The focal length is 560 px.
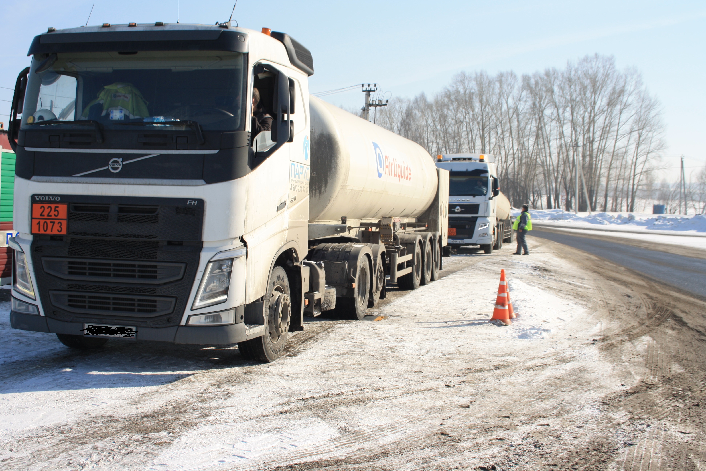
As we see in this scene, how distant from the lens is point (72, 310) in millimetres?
5449

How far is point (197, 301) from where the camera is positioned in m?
5.27

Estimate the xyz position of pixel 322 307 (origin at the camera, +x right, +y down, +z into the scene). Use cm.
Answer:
(-43, 101, 798)

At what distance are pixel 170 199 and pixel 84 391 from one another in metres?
1.89

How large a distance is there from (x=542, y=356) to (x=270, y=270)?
139 inches

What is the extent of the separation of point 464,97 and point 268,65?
249ft

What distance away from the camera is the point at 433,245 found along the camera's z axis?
581 inches

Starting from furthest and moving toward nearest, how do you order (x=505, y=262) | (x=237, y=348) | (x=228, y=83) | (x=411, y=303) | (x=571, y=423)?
(x=505, y=262) → (x=411, y=303) → (x=237, y=348) → (x=228, y=83) → (x=571, y=423)

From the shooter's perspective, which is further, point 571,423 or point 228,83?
point 228,83

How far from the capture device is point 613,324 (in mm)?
9031

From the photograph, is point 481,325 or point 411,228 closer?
point 481,325

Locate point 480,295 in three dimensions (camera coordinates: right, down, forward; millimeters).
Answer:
(2627, 1230, 11633)

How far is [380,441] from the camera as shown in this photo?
13.6 feet

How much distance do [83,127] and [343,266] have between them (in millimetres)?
4404

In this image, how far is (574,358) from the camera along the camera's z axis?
269 inches

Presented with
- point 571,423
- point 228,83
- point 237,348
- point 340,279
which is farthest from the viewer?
point 340,279

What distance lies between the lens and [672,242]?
30281mm

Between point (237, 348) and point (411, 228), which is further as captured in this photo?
point (411, 228)

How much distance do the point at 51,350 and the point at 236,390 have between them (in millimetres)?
2777

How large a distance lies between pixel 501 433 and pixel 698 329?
6212mm

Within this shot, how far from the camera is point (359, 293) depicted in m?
9.33

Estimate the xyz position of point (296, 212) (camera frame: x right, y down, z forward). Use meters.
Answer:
(-0.70, -0.28, 6.89)

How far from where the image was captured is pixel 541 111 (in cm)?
7631
